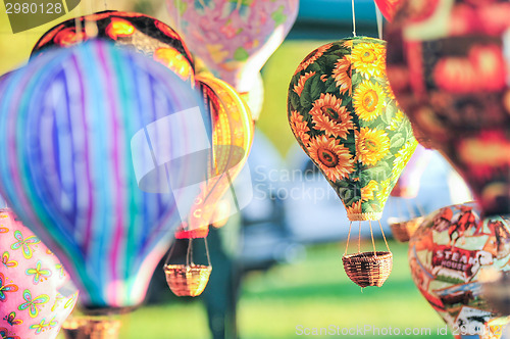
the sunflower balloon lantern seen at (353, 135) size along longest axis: 262mm
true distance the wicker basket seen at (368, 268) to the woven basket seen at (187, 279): 249mm
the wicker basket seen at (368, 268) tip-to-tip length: 53mm
